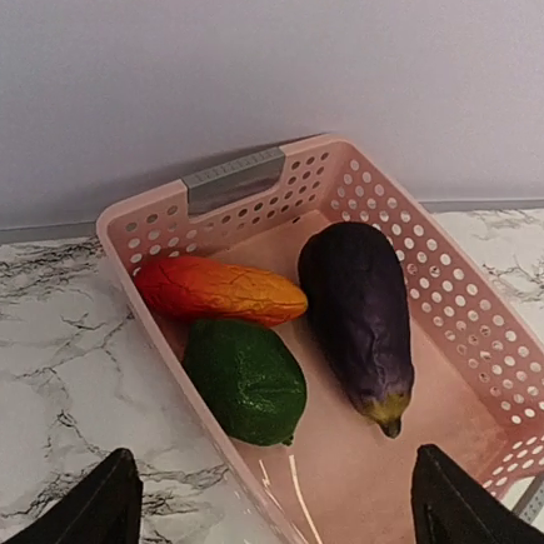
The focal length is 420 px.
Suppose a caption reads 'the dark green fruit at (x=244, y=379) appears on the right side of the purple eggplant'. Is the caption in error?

Yes

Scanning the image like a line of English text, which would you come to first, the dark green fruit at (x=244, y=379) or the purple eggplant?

The dark green fruit

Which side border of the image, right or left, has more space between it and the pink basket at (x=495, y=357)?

Left

